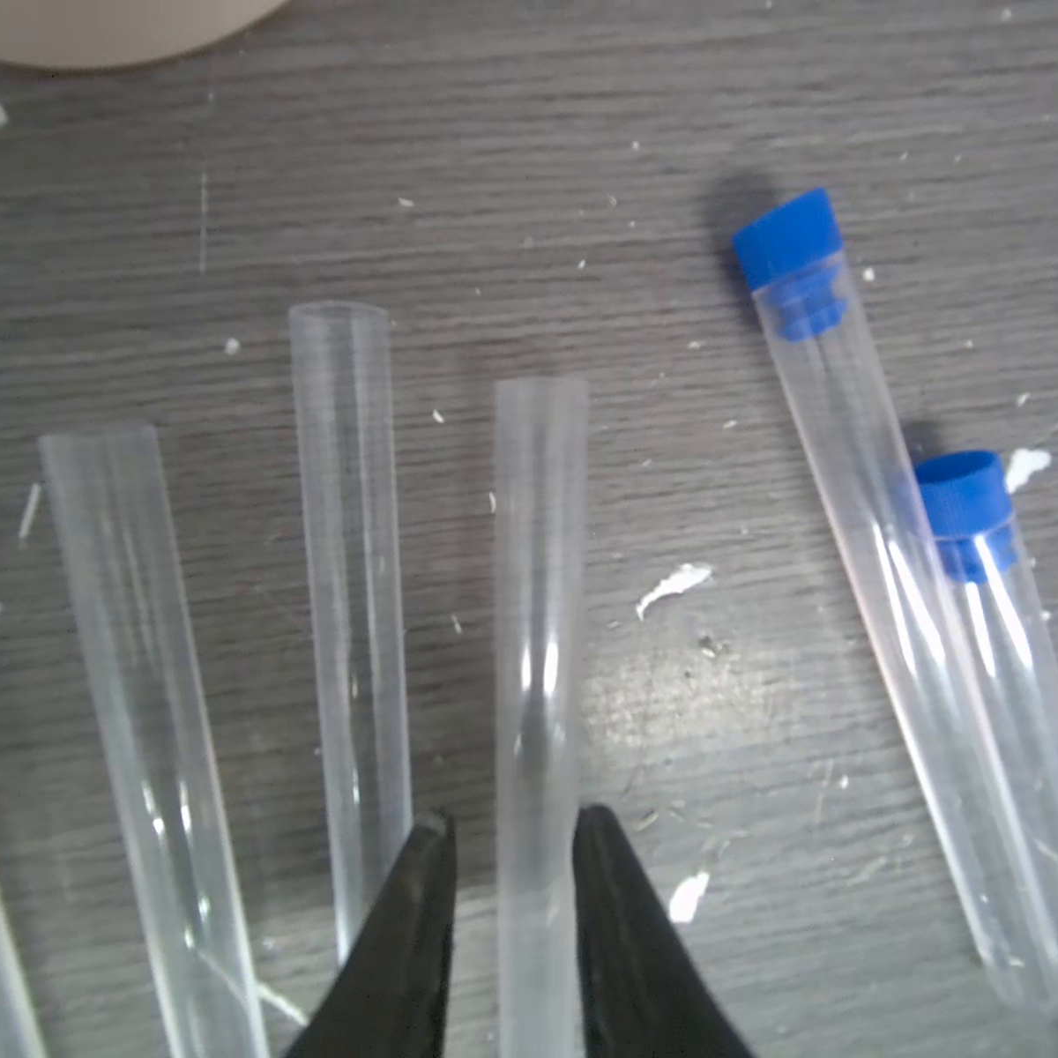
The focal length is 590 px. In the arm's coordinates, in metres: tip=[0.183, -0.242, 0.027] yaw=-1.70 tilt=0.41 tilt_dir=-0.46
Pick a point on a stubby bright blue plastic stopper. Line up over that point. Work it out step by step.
Stubby bright blue plastic stopper: pixel (962, 482)
Where the gripper would land: (484, 788)
Offset right in the image: about 0.083 m
Offset up in the image: about 0.054 m
Image right, in the arm's axes = (cos(yaw), sin(yaw)) = (cos(-1.70), sin(-1.70)) = (-0.129, -0.992)
Image up, in the arm's axes = (-sin(yaw), cos(yaw)) = (0.992, -0.129)
Move = offset right * image right + offset up * image up = 0.083 * (-0.129, -0.992) + 0.054 * (0.992, -0.129) = (0.043, -0.089) m
New position = tip + move = (0.183, -0.242) + (0.043, -0.089) = (0.226, -0.331) m
Distance to move = sqrt(0.043^2 + (-0.089)^2) = 0.099 m
Already lined up (within 0.02 m)? 0.099 >= 0.02, so no
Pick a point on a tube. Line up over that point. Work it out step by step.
Tube: pixel (104, 472)
Where the gripper would land: (484, 788)
Offset right in the image: about -0.064 m
Offset up in the image: about 0.056 m
Image right, in the arm's axes = (cos(yaw), sin(yaw)) = (cos(-1.70), sin(-1.70)) = (-0.129, -0.992)
Image up, in the arm's axes = (-sin(yaw), cos(yaw)) = (0.992, -0.129)
Move = offset right * image right + offset up * image up = -0.064 * (-0.129, -0.992) + 0.056 * (0.992, -0.129) = (0.064, 0.056) m
New position = tip + move = (0.183, -0.242) + (0.064, 0.056) = (0.247, -0.186) m
Distance to move = sqrt(0.064^2 + 0.056^2) = 0.085 m
Already lined up (within 0.02 m)? 0.085 >= 0.02, so no
